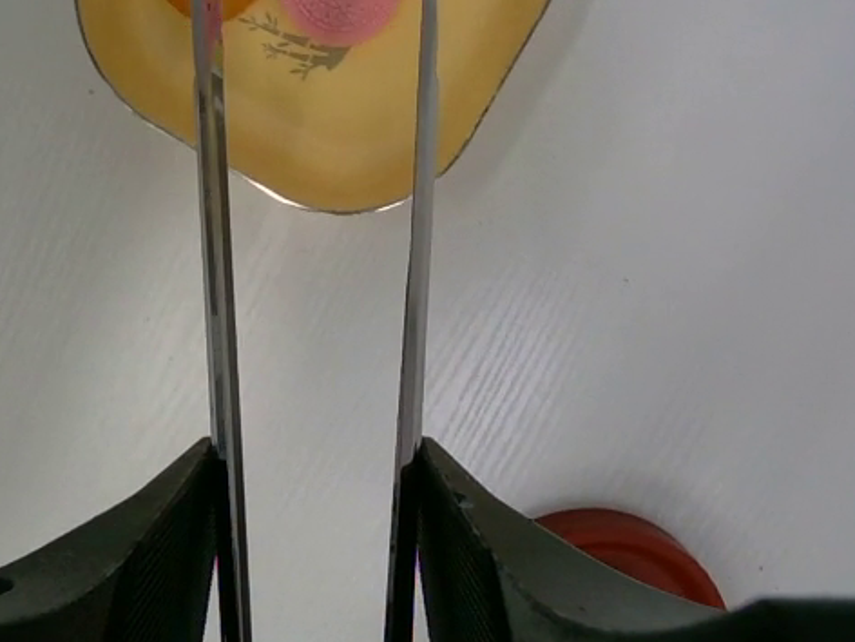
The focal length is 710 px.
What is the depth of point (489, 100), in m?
0.232
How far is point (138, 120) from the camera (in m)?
0.269
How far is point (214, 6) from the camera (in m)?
0.252
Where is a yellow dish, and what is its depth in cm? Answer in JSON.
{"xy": [321, 116], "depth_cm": 26.5}
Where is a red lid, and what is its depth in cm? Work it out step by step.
Location: (627, 543)
Edge pixels: (565, 511), (714, 586)
Size in pixels = √((714 - 565)² + (586 - 511)²) = 167 px
Real size ≈ 6.7 cm
Depth = focal length · real size / size in pixels = 710 · 6.7 / 167 = 28.5 cm
